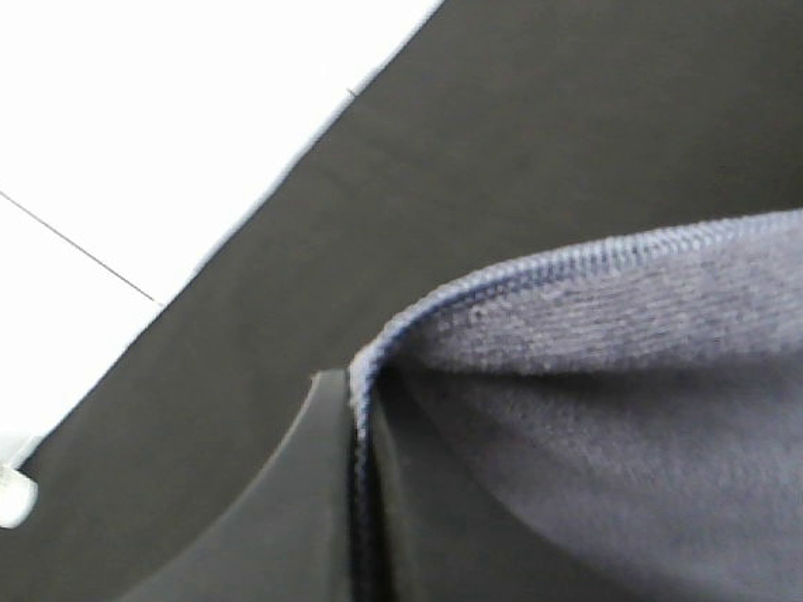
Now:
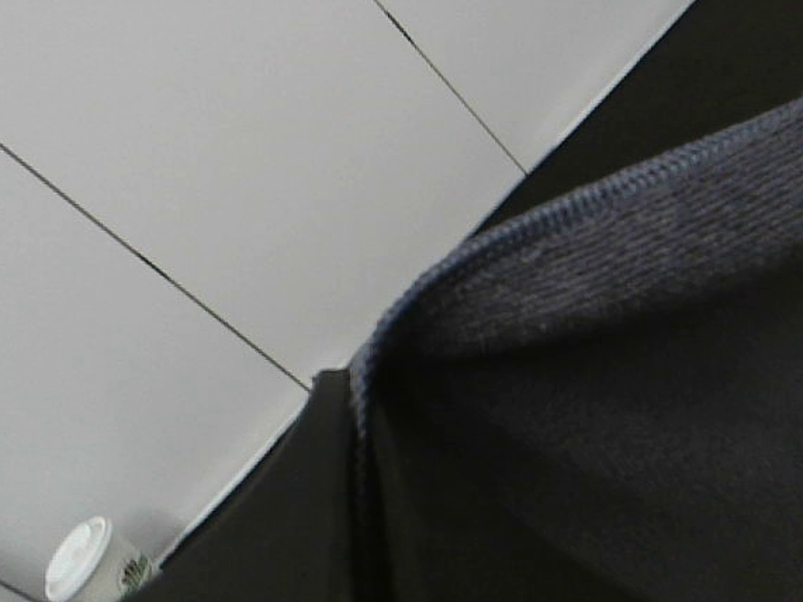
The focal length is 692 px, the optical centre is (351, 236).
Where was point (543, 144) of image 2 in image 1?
[372, 68]
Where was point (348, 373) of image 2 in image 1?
on the gripper
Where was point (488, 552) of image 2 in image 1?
on the gripper
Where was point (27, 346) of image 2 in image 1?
out of view
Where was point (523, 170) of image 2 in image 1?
[354, 92]
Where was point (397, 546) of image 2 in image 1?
on the gripper
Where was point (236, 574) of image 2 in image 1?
on the gripper
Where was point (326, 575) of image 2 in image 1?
on the gripper
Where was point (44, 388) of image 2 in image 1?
out of view
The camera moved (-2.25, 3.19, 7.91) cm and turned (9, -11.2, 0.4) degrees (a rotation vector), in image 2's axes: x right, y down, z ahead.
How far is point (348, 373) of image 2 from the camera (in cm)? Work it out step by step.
Same point in image 1: it moves with the camera, so can't triangulate
Depth ≈ 11.5 cm
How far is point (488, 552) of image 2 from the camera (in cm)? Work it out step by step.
Same point in image 1: it moves with the camera, so can't triangulate
Depth ≈ 6.7 cm
